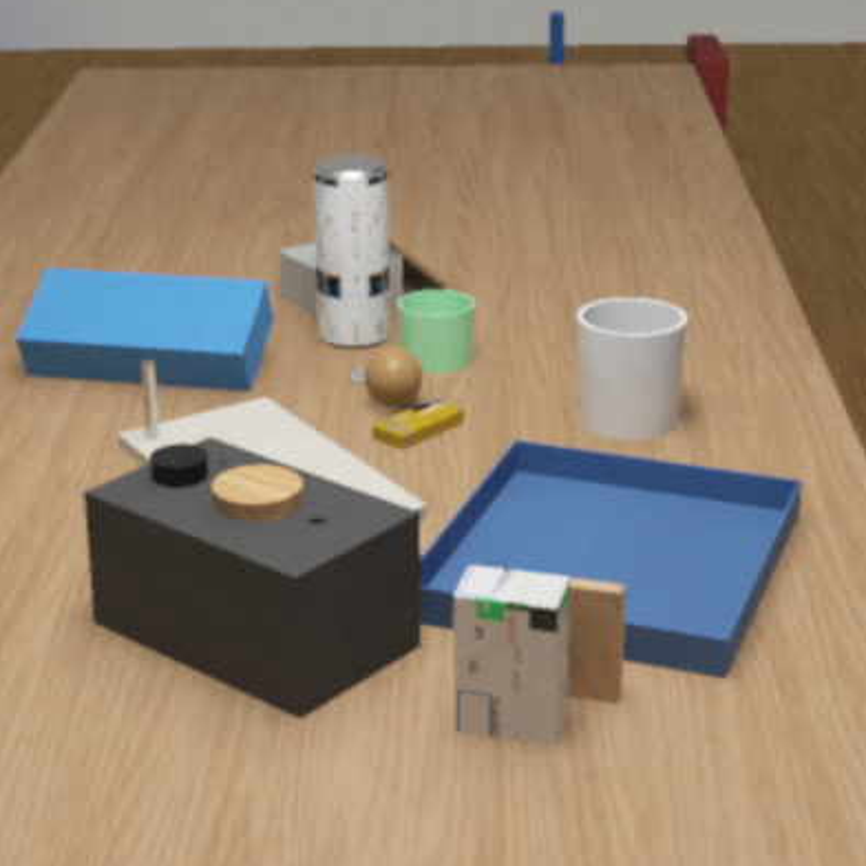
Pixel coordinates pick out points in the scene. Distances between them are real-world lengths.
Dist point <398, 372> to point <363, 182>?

~6.1 in

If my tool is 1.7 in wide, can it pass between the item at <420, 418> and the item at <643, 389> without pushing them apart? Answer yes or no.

Yes

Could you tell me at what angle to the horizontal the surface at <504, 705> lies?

~90°

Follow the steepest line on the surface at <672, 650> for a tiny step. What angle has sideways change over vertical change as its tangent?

~0°

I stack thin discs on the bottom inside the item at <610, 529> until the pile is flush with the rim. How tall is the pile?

~0.8 in

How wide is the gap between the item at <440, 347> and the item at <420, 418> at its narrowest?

~2.8 in

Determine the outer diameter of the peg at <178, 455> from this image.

~1.2 in

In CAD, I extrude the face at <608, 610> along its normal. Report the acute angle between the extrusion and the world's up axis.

~89°

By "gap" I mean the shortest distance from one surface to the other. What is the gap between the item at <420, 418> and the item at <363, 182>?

~5.0 in

